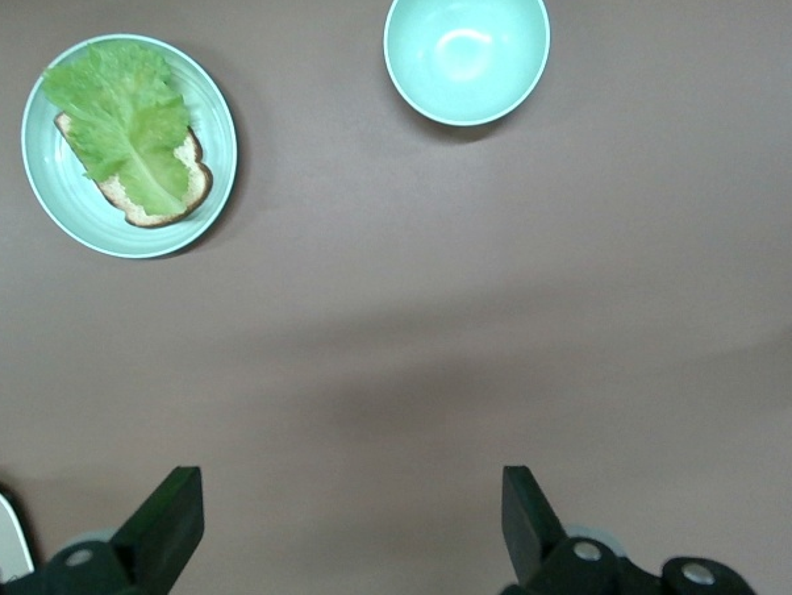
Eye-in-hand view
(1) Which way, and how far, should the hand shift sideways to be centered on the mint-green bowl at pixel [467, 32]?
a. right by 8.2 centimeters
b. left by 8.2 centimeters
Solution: a
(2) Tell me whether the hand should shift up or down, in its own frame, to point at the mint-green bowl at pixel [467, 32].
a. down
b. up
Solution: b
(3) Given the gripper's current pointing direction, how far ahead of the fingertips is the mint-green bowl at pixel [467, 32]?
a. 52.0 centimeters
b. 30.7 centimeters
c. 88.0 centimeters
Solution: b
